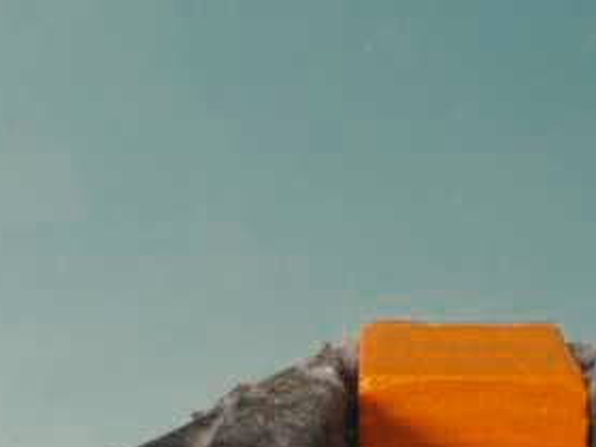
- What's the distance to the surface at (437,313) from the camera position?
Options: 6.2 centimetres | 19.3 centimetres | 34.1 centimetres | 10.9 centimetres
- 34.1 centimetres
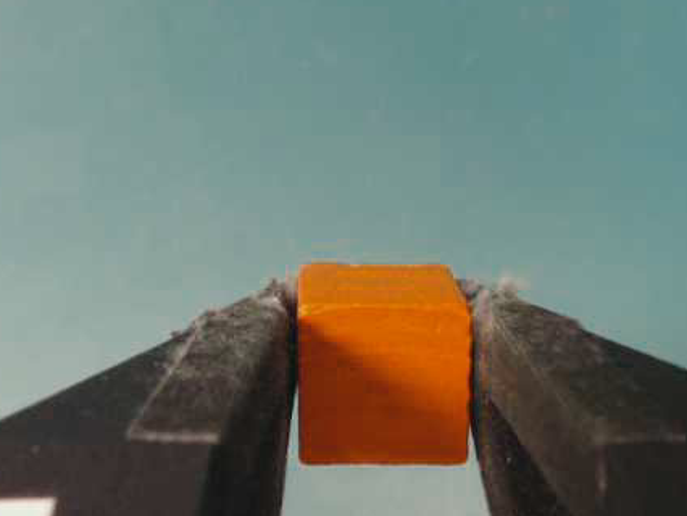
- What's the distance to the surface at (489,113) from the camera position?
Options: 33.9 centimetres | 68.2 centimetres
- 33.9 centimetres
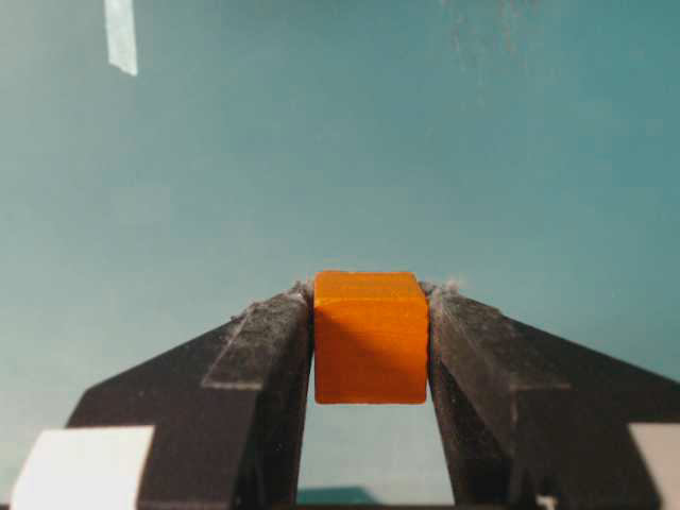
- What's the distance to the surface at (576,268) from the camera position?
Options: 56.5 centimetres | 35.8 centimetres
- 35.8 centimetres
